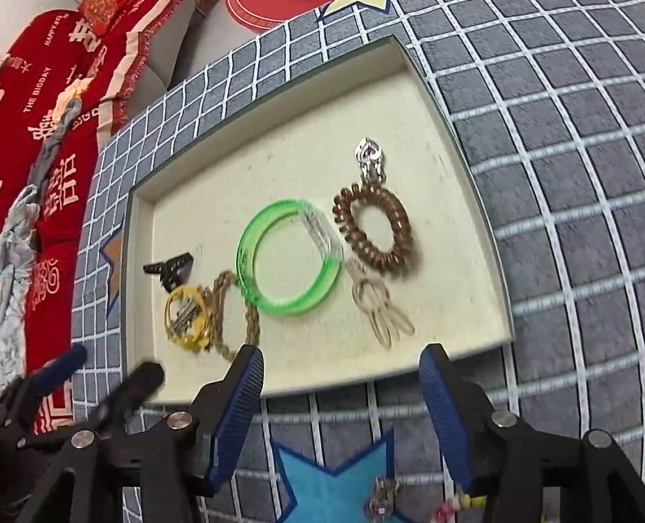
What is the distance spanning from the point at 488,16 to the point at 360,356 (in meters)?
0.278

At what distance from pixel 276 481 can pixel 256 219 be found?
0.180m

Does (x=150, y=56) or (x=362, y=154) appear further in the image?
(x=150, y=56)

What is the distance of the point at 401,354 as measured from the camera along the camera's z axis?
0.598ft

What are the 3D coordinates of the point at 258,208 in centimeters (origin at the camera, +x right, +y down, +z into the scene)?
(-4.8, -4.0, 25.5)

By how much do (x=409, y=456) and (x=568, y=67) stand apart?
0.274 metres

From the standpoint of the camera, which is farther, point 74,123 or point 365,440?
point 74,123

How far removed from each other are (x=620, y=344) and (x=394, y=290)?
133 millimetres

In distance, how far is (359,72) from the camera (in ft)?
0.749

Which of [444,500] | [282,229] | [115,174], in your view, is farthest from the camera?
[115,174]

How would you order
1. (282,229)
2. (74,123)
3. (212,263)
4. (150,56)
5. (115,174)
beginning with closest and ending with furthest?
1. (282,229)
2. (212,263)
3. (115,174)
4. (74,123)
5. (150,56)

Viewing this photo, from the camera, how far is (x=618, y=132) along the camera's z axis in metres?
0.144

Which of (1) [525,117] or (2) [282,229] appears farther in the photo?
(2) [282,229]

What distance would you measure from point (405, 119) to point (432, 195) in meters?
0.062

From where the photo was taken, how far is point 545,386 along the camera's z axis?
14.2 centimetres

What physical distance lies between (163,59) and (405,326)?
1606mm

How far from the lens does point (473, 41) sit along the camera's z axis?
207mm

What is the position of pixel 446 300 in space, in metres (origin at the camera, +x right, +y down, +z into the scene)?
(0.067, 0.021, 0.177)

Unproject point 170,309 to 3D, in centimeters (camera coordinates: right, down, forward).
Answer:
(-13.3, 4.2, 28.1)

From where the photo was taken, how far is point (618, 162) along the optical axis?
14.3 cm

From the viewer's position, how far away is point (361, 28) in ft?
0.864

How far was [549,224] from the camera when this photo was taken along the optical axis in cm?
15.8

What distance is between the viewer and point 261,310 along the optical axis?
232 millimetres
